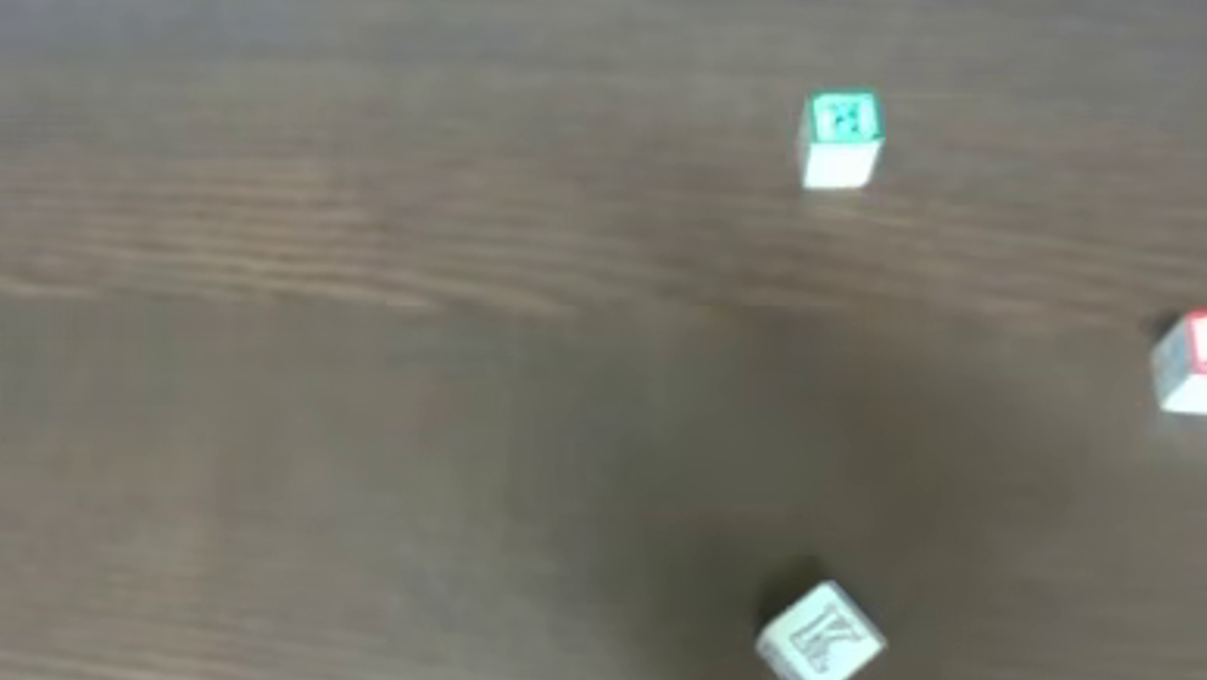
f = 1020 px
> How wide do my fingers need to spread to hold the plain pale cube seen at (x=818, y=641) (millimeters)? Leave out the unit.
38
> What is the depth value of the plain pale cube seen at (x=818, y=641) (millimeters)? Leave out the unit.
357
